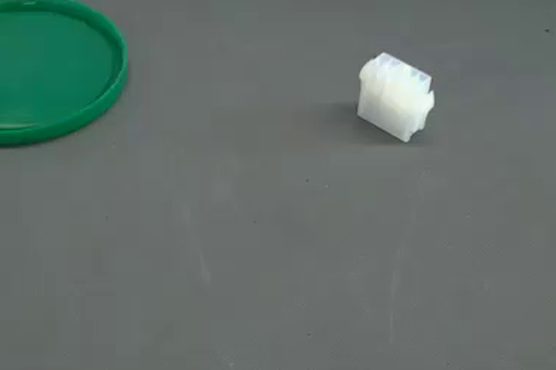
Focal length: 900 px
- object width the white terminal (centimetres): 2.9
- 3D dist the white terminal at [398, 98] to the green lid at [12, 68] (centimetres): 15.6
